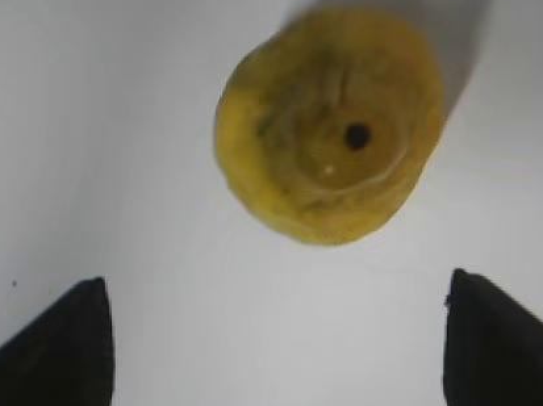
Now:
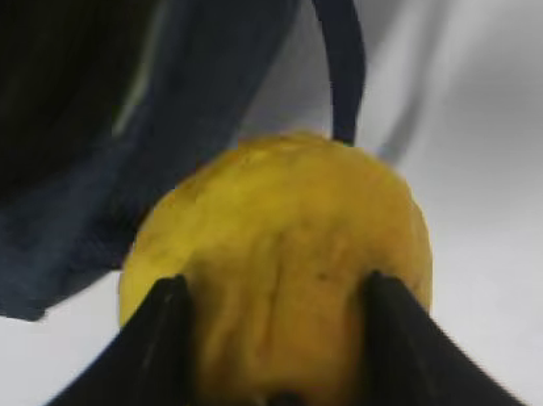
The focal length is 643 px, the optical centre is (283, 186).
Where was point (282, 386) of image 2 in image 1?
moved
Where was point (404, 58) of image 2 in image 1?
out of view
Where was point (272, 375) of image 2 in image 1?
moved
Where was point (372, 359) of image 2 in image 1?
on the gripper
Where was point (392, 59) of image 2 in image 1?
out of view
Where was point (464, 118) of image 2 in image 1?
out of view
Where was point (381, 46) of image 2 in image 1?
out of view
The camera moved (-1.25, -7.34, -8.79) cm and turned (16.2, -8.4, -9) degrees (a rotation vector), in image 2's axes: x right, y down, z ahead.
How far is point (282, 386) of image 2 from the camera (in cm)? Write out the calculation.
Match in image 1: it moved, so can't triangulate
Depth ≈ 10.2 cm
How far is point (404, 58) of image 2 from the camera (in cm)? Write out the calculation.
Match in image 1: out of view, so can't triangulate
Depth ≈ 31.4 cm
